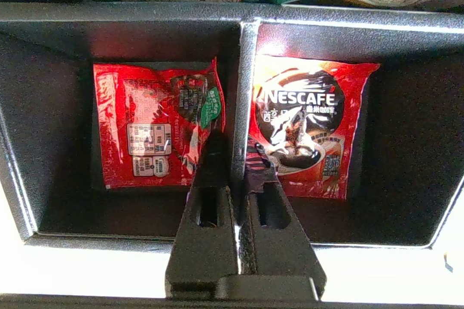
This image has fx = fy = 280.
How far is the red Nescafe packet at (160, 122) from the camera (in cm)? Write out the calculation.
True size ≈ 6.9 cm
Edge pixels: (158, 70), (163, 185)
Size in the image = √((163 − 158)² + (185 − 70)²) = 115 px
Depth = focal length × true size / size in the image = 280 × 6.9 / 115 = 16.8 cm
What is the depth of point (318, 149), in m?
0.172
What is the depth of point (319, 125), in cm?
16.9
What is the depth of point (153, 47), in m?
0.131
